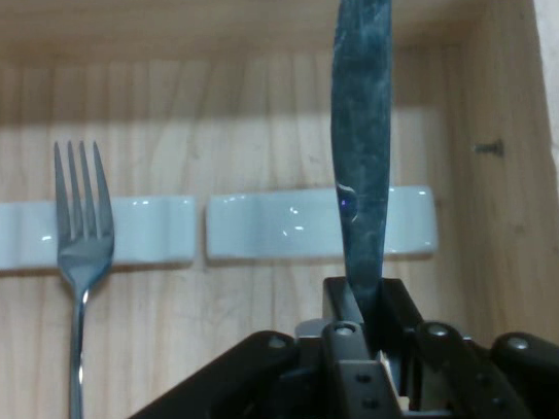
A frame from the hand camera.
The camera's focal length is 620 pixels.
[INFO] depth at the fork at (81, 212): 31 centimeters
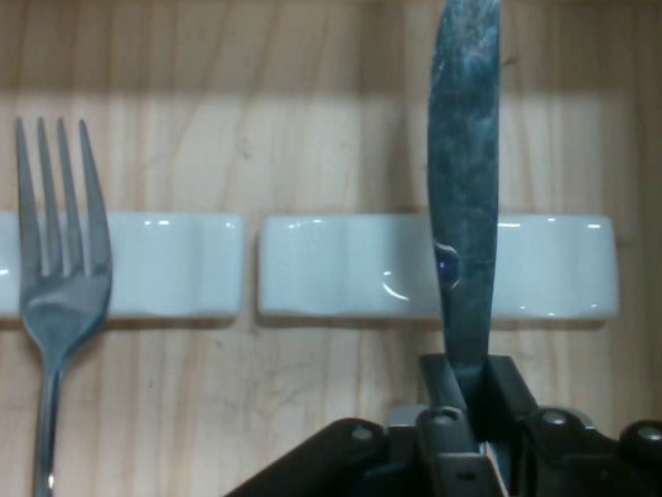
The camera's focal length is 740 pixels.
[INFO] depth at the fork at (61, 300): 23 centimeters
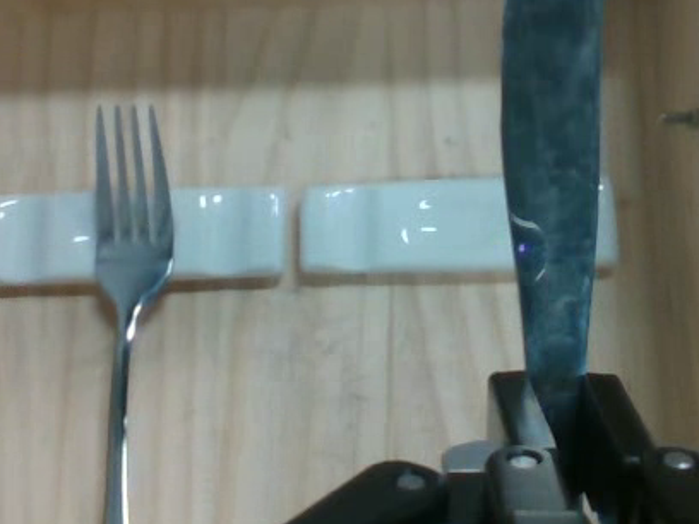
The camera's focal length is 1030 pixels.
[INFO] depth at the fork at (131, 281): 37 centimeters
